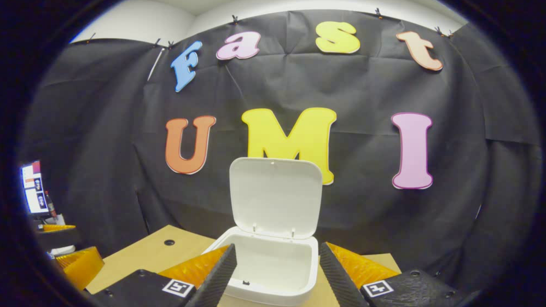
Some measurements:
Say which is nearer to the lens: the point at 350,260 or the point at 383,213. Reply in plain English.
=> The point at 350,260 is closer to the camera.
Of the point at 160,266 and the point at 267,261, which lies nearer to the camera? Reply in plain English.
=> That would be the point at 267,261.
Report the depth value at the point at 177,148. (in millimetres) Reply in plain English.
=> I'd say 764 mm.
